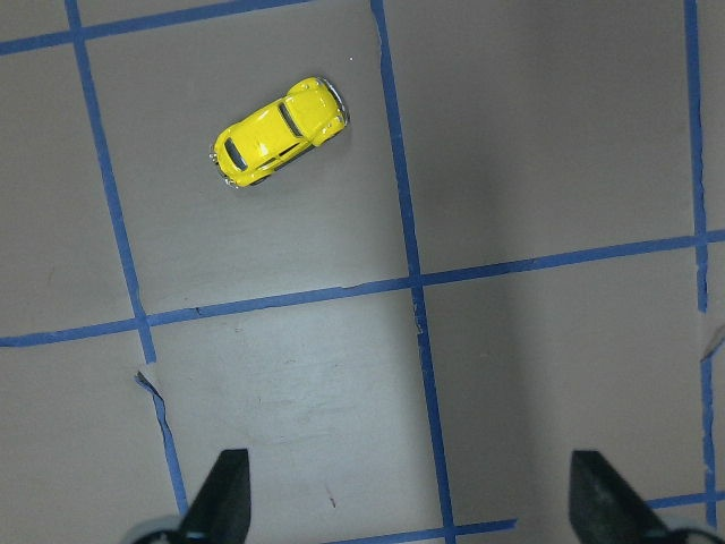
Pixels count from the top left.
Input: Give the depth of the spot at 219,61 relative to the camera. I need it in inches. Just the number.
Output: 17
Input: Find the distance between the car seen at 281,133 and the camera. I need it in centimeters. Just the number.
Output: 40
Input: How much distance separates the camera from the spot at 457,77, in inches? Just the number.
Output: 17
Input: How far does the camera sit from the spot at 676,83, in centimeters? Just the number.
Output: 42
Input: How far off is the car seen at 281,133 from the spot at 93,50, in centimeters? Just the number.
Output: 17
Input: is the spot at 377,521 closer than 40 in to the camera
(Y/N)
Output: Y
